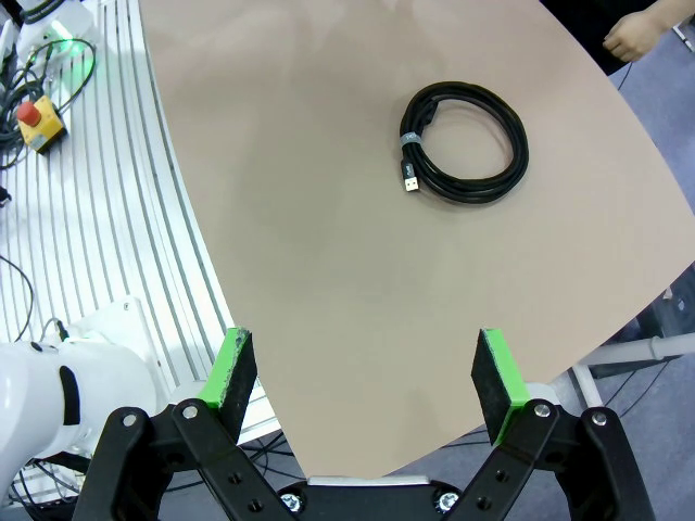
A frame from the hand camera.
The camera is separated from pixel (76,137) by 22.3 inches.
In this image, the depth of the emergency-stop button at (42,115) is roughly 20.1 inches.
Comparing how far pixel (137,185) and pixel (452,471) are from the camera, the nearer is pixel (137,185).
